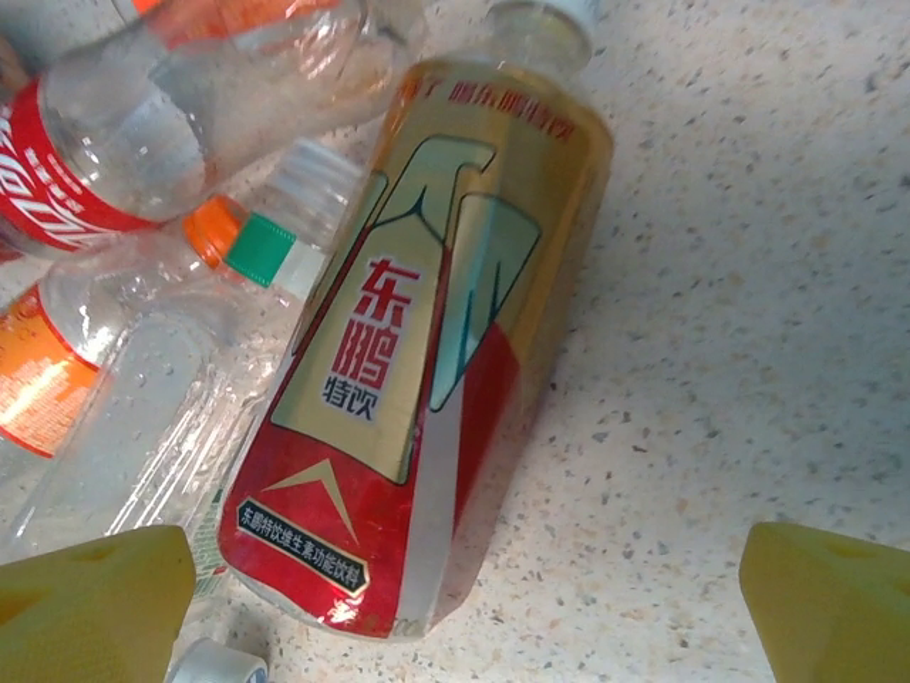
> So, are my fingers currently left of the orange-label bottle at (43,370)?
Nope
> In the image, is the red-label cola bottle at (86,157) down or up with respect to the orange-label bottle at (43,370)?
Up
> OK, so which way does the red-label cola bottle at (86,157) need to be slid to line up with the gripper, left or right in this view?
Right
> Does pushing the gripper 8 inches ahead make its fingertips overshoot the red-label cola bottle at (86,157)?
Yep
